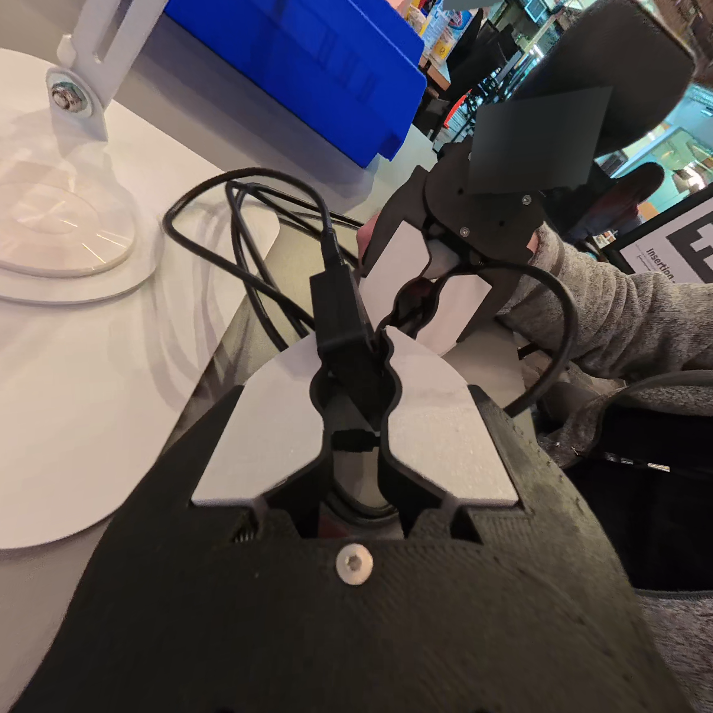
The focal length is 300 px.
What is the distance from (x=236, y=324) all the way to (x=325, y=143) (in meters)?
0.273

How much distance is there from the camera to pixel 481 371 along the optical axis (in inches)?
11.45

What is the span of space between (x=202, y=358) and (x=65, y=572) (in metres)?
0.086

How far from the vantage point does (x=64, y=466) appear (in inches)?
4.06

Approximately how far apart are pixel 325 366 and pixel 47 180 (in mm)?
158

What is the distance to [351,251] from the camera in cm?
26.3

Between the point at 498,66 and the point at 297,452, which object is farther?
the point at 498,66

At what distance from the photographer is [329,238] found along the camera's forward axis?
0.128 m

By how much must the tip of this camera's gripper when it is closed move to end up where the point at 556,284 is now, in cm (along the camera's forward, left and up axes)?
(1.1, -10.3, 2.7)

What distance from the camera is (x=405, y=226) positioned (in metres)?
0.175

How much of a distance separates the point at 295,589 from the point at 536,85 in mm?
166

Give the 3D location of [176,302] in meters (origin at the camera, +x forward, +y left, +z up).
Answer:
(0.152, 0.091, 0.027)

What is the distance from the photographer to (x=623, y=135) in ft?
0.342

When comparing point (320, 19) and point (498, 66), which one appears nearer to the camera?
point (320, 19)

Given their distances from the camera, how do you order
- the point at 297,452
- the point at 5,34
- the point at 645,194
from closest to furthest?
the point at 297,452 → the point at 5,34 → the point at 645,194

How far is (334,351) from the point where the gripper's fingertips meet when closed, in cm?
4.5

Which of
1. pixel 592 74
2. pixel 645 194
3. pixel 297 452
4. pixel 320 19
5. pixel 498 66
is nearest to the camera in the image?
pixel 297 452

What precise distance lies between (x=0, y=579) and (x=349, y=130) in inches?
15.75

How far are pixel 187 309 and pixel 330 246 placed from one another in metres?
0.084

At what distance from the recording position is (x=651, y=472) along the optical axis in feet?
0.943

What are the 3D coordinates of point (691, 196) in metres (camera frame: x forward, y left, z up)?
(0.583, -0.653, 0.312)

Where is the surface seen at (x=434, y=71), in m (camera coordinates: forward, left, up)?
(1.278, -0.334, 1.216)

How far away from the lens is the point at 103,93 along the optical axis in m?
0.151

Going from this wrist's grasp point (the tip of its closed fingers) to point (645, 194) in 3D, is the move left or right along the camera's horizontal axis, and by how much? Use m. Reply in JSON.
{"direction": "right", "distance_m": 1.824}

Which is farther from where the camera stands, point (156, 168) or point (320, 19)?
point (320, 19)

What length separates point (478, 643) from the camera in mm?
41

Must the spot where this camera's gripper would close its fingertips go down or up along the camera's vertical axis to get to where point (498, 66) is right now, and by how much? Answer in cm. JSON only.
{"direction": "up", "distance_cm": 154.4}
